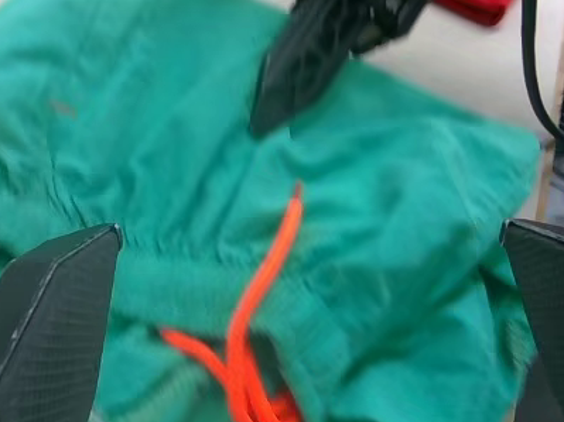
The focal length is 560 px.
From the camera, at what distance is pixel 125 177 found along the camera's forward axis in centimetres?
19.6

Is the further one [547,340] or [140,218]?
[140,218]

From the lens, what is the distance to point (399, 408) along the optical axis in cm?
17.6

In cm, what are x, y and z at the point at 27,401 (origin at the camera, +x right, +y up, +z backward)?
(-2.9, -2.2, -6.1)

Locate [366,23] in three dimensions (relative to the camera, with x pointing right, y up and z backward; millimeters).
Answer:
(36, 81, -239)

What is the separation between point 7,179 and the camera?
0.574ft

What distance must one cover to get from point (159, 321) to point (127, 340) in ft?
0.035

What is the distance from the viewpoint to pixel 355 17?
235 millimetres

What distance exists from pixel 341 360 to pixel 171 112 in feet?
0.364

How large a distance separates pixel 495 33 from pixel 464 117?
0.170 metres

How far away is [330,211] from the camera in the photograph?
197mm

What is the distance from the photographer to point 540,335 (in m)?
0.094

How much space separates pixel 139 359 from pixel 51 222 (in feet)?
0.171

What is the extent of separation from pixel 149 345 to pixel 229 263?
36 millimetres

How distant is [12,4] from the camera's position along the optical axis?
217 millimetres

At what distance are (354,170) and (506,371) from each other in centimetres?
8.8

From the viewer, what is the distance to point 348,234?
18.8 cm

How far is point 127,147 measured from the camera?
20.3cm

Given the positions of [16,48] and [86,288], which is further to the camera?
[16,48]

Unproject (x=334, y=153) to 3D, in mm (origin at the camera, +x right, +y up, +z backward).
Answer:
(20, 23, -218)
